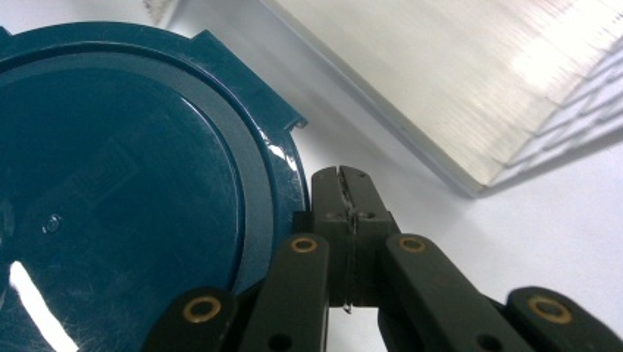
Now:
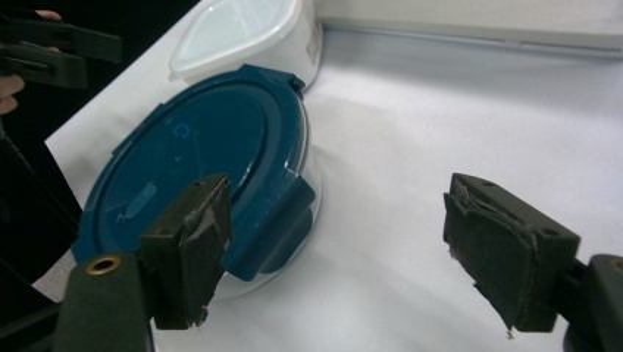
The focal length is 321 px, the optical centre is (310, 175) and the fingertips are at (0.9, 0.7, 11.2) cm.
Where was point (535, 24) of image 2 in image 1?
[422, 120]
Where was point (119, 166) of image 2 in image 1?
out of view
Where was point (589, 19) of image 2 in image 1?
[466, 145]
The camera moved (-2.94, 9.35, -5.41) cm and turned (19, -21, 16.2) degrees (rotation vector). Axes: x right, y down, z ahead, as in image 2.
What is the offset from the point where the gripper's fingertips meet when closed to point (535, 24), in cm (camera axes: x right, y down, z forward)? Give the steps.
Match in image 1: (422, 120)
Lens distortion: small
Corrected for the turn = (422, 120) rotated by (-19, 21, -16.2) degrees = (566, 173)
Shift in y = 173 - 24 = 149 px
Pixels from centre = 173 - 175 = -2 px
Depth = (focal length · move down - pixels from centre · move ahead) / shift = (321 · 9.35 - (-2) · (-5.41)) / 149 = (3001.35 - 10.82) / 149 = 2990.53 / 149 = 20.1 cm
Right of the camera ≈ 14.2 cm
Down from the camera ≈ -9.6 cm
Offset = (right, down, depth) - fingertips = (14.2, -9.6, 20.1) - (0.9, 0.7, 11.2) = (13.3, -10.3, 8.9) cm
Between the fingers? no
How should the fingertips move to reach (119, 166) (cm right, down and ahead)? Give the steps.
Match in image 1: out of view, so can't triangulate
Depth by eye ≈ 20.1 cm
Right of the camera = (x - centre x) · depth / focal length = (119 - 310) · 20.1 / 321 = -12.0 cm
Down from the camera = (y - centre y) · depth / focal length = (166 - 175) · 20.1 / 321 = -0.6 cm
Offset = (right, down, depth) - fingertips = (-12.0, -0.6, 20.1) - (0.9, 0.7, 11.2) = (-12.9, -1.3, 8.9) cm
Between the fingers? no
